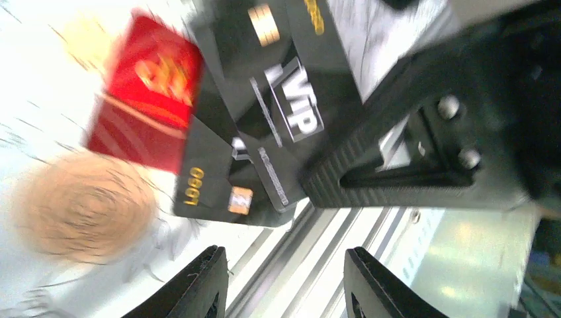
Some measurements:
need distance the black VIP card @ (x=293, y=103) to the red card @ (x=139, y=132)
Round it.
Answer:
Around 6 cm.
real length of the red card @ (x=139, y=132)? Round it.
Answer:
Around 5 cm.
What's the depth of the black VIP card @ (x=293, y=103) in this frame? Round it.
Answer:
Around 12 cm.
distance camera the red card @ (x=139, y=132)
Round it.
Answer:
Around 11 cm.
